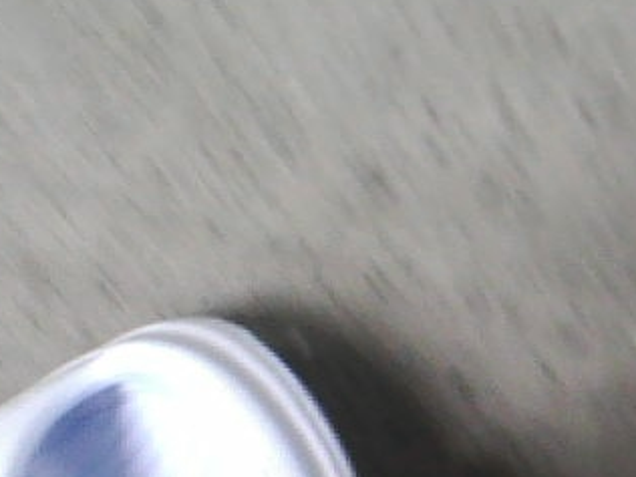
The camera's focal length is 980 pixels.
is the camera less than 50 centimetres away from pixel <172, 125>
Yep.
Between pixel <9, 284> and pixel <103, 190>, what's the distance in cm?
My estimate is 3.9 centimetres.
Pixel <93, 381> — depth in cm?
The camera is 16.7 centimetres from pixel <93, 381>.
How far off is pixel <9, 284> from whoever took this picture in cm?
Roughly 23.4 centimetres.
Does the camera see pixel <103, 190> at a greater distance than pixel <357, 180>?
Yep.
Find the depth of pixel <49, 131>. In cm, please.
That's 23.3 centimetres.
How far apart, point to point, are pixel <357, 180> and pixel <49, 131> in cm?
I get 9.5 centimetres.
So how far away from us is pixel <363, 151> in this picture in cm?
17.1 centimetres from the camera.
